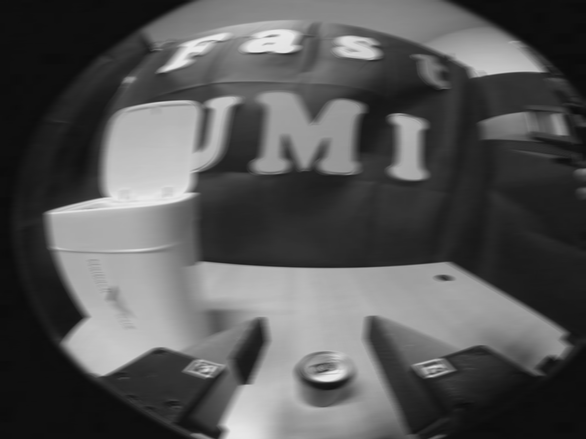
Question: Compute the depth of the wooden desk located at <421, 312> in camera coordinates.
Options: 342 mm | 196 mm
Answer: 342 mm

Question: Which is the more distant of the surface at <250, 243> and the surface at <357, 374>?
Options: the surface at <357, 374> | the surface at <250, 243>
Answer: the surface at <250, 243>

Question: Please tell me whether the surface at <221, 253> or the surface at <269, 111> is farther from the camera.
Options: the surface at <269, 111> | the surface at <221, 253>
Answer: the surface at <221, 253>

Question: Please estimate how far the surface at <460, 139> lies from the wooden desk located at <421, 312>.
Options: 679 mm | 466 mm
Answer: 679 mm

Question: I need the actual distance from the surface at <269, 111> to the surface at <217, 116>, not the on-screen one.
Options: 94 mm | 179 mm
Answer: 179 mm

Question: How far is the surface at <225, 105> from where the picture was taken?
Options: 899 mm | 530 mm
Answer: 530 mm

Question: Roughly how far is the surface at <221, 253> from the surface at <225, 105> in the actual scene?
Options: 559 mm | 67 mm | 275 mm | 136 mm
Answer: 559 mm

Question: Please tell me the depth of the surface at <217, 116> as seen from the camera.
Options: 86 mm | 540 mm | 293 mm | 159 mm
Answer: 540 mm

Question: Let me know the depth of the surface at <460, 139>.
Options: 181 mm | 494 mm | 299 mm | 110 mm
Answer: 494 mm

